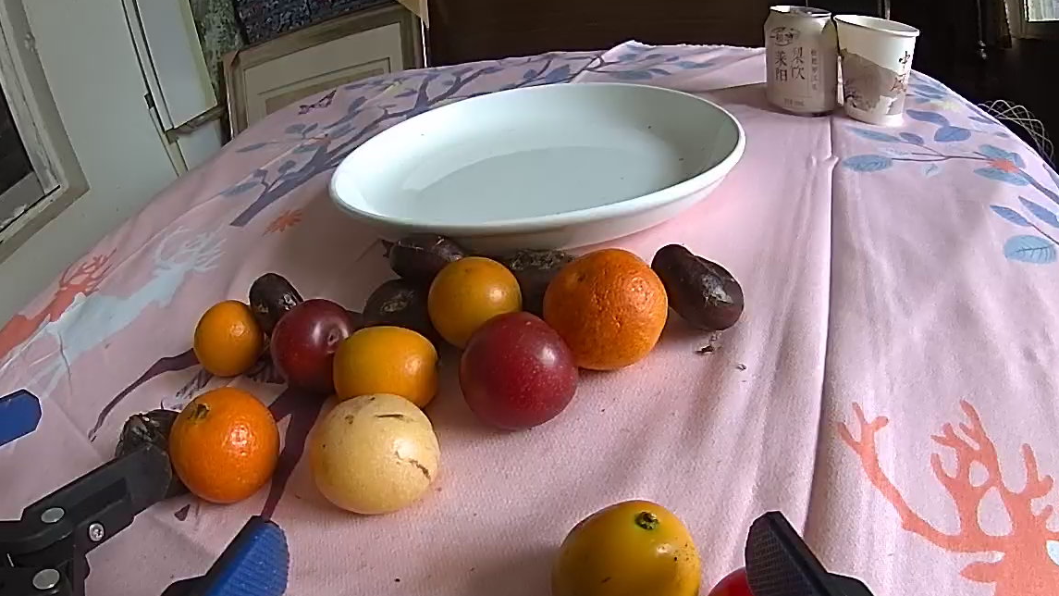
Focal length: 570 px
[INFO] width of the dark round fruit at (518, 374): 1.5 inches
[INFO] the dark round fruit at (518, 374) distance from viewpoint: 7.2 inches
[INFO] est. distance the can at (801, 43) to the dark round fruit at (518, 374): 15.1 inches
